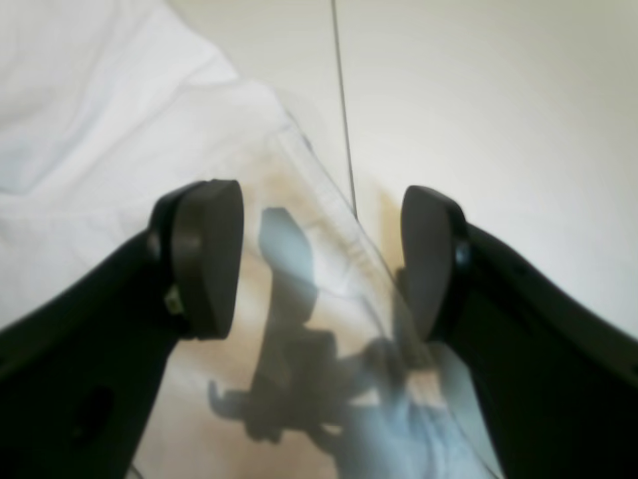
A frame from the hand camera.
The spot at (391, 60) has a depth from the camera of 156mm.
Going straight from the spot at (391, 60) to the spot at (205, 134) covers 92mm.
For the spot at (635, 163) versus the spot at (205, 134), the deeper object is the spot at (205, 134).
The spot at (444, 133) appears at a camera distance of 151mm.
